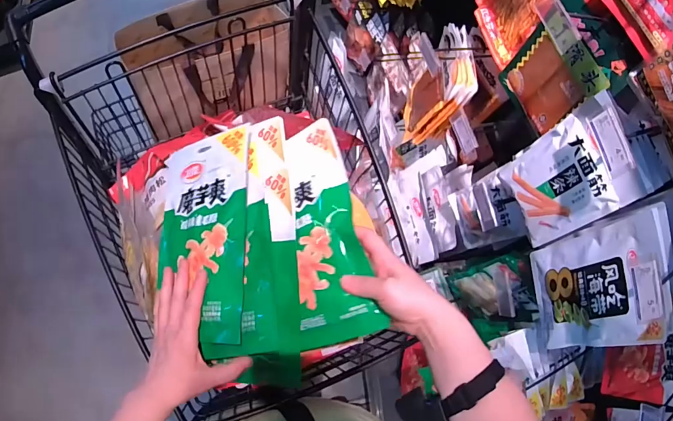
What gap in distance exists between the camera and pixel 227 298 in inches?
16.05

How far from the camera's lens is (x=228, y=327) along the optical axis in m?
0.40

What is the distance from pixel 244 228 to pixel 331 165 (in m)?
0.13

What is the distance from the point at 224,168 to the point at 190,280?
5.52 inches

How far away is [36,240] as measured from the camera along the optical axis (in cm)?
135.4

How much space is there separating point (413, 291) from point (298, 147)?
22.4 centimetres

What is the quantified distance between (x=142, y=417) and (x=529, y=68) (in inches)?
31.90

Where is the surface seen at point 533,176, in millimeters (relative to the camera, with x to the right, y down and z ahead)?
(316, -50, 581)

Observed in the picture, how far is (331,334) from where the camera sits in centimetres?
43.8

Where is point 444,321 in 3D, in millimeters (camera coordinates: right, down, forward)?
(114, 111, 393)

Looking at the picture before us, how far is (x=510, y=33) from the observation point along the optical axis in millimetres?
736

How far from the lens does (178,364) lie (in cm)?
38.0

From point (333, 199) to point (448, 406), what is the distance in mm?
261

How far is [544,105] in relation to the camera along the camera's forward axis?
678mm

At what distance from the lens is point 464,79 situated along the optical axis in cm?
81.6

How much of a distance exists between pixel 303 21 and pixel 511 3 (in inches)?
17.71

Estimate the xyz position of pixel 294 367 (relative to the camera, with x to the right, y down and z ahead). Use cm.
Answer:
(-4.1, 17.9, 43.7)

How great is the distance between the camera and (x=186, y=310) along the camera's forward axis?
15.94 inches
